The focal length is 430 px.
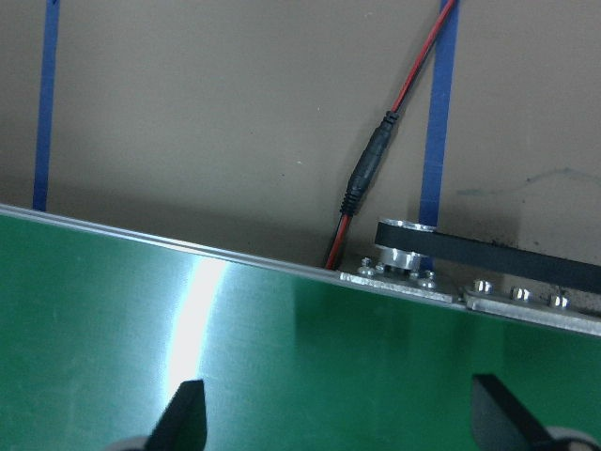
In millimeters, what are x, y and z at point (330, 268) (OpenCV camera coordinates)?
(14, 26, 246)

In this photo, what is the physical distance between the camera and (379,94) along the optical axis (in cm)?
24.0

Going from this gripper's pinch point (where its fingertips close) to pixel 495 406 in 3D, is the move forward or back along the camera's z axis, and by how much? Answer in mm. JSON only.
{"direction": "back", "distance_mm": 34}

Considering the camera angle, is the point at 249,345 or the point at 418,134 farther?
the point at 418,134

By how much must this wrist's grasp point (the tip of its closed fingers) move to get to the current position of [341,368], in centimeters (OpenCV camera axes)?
(0.3, -0.1, 1.6)

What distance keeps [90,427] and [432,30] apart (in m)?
0.261

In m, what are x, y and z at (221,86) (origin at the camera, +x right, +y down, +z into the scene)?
(-0.051, -0.081, 0.258)

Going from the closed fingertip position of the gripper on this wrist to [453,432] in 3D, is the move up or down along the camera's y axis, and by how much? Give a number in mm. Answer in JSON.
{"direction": "down", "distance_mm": 21}

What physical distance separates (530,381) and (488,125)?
13.0cm

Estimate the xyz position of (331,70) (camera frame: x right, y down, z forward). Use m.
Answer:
(0.014, -0.086, 0.245)

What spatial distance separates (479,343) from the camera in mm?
165

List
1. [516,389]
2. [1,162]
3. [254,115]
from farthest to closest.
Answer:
[1,162] → [254,115] → [516,389]

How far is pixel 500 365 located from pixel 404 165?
115 mm

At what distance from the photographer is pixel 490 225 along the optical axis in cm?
23.0

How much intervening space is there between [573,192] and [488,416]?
0.469ft

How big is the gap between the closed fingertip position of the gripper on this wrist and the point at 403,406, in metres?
0.032

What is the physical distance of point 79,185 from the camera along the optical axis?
10.91 inches

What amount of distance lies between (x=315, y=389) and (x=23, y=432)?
14.6 centimetres

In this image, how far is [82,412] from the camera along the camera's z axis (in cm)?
20.1

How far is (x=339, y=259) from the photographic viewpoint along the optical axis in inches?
9.70

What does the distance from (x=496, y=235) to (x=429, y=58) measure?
0.332 ft

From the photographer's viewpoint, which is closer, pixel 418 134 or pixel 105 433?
pixel 105 433

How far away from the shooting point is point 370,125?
0.792 ft

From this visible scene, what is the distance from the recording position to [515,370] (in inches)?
6.40

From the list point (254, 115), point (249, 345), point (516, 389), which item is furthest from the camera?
point (254, 115)

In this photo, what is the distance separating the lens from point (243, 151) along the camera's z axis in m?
0.256

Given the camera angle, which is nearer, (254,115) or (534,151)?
(534,151)
